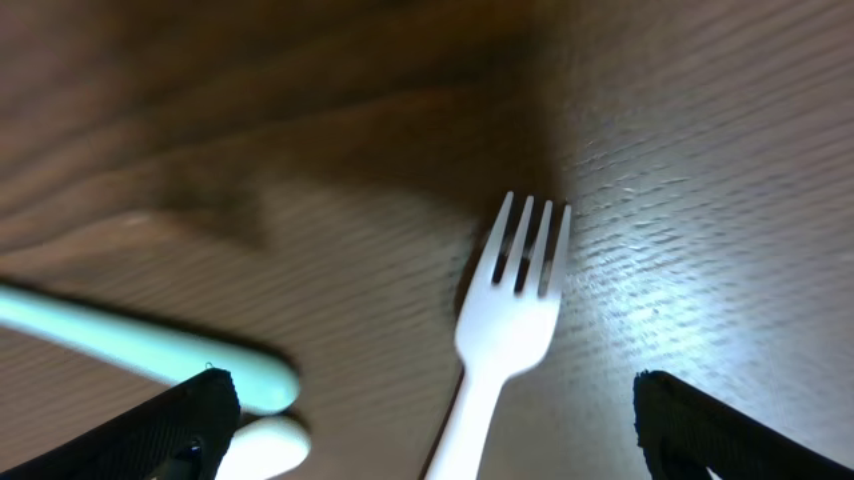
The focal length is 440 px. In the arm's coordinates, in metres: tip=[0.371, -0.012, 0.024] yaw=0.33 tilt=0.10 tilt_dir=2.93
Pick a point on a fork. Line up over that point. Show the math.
Fork: pixel (509, 318)
Going straight down, the gripper lands at: (438, 308)
Gap right in the image ~ 0.019 m
Gap up in the image ~ 0.004 m
Image right, in the arm's axes = (cos(yaw), sin(yaw)) = (cos(0.33), sin(0.33)) = (0.946, 0.324)
Image up, in the arm's axes = (-sin(yaw), cos(yaw)) = (-0.324, 0.946)
Move = gap right * image right + gap up * image up = 0.019 * (0.946, 0.324) + 0.004 * (-0.324, 0.946) = (0.017, 0.010) m
Target = tip + move = (0.371, -0.012) + (0.017, 0.010) = (0.388, -0.002) m
Length of the move = sqrt(0.017**2 + 0.010**2) = 0.01972 m
Lined up to begin with (within 0.02 m)? 0.01972 < 0.02, so yes
